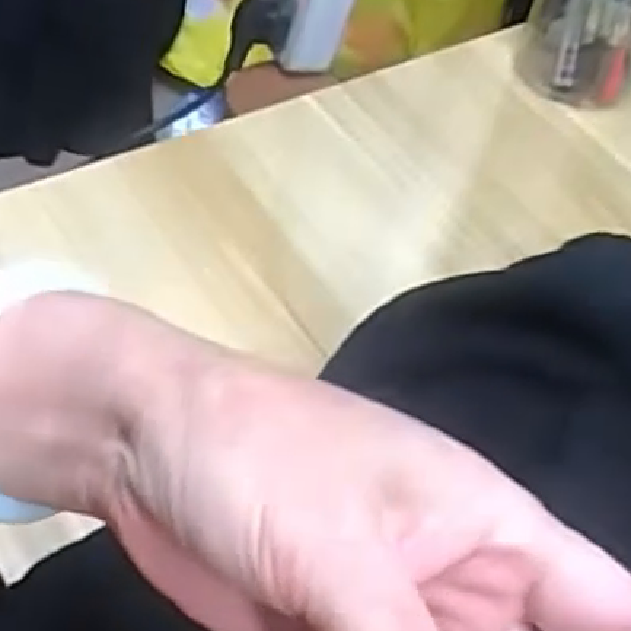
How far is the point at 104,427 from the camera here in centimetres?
21.6

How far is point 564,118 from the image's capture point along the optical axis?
66.6 cm

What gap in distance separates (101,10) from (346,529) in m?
0.806

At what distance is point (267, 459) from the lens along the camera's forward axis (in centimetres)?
18.9

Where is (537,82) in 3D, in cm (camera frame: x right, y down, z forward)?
(14.0, -14.9, 69.7)

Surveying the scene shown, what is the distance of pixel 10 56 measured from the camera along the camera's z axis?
891 mm

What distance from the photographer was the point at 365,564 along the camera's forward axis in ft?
0.591

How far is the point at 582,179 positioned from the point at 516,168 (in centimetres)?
3.9

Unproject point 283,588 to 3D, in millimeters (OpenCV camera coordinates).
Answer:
(-6, 52, 184)

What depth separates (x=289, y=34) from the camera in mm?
707

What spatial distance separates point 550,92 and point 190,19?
0.354 meters

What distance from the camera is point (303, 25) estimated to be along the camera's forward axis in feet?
2.304

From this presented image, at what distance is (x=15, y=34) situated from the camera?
35.38 inches

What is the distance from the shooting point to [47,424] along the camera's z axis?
227mm

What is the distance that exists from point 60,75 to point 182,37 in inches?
4.44

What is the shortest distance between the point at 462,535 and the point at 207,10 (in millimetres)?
794

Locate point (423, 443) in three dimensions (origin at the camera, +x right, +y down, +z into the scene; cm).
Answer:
(2.1, 2.6, 20.3)

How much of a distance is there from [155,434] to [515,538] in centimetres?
7.4
